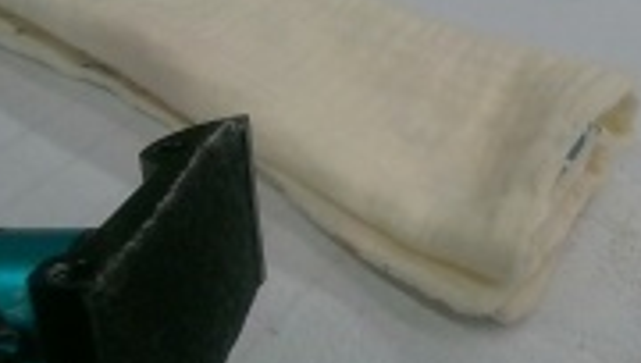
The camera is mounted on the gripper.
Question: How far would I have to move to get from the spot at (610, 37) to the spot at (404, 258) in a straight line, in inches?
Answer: The distance is about 4.9 inches.

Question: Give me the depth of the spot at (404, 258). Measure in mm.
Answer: Its depth is about 176 millimeters.

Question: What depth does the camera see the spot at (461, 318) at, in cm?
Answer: About 17.7 centimeters.

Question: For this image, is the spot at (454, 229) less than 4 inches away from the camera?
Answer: No.

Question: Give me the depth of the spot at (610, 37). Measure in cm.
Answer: It's roughly 24.6 centimeters from the lens.

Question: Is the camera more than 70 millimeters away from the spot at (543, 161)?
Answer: Yes.

